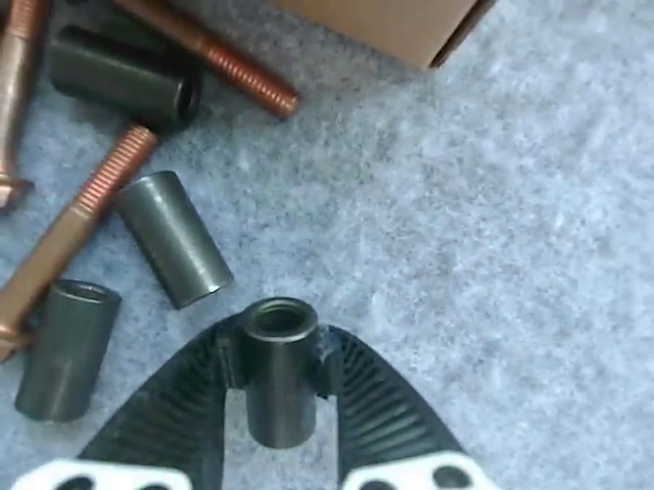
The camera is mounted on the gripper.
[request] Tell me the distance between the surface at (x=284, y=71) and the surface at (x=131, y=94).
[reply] 4.2 cm.
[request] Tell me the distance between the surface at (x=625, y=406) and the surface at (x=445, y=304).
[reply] 6.1 cm.
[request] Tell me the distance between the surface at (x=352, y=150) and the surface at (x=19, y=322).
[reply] 10.0 cm.
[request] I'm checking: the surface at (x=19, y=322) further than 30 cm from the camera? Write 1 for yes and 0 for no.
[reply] 0
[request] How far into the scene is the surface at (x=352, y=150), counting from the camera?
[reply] 13.2 cm.
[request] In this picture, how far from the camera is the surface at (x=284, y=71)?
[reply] 13.3 cm.
